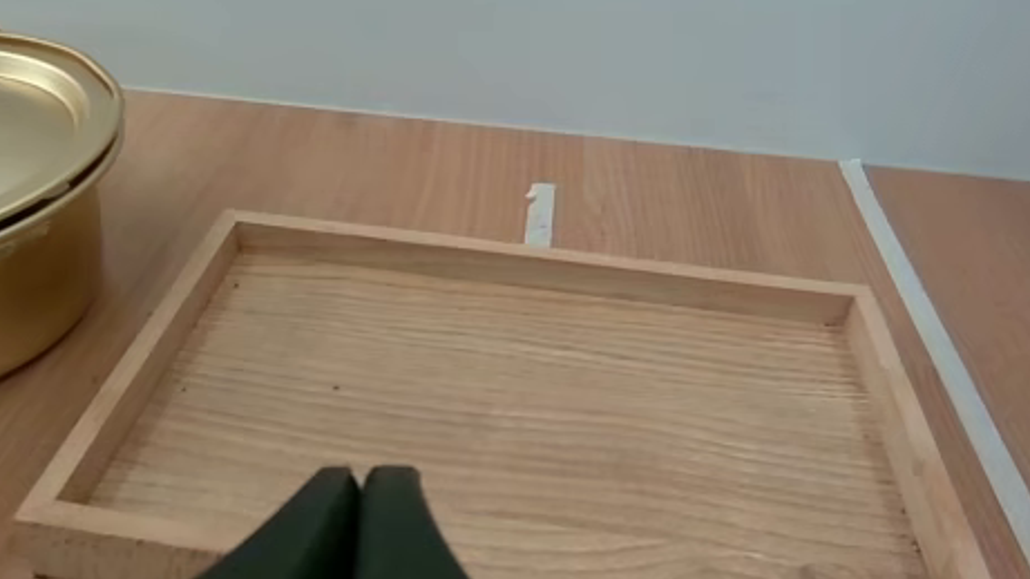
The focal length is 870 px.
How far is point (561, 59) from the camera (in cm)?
45.7
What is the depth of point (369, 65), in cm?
47.3
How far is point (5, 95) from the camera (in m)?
0.327
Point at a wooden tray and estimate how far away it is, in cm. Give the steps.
Position in the image: (678, 461)
Opposite edges: (103, 384), (961, 511)
Size in pixels = sqrt((961 - 103)^2 + (511 - 384)^2) = 867 px
True size ≈ 25.9 cm
Distance = focal length * true size / size in pixels = 870 * 25.9 / 867 = 26.0 cm
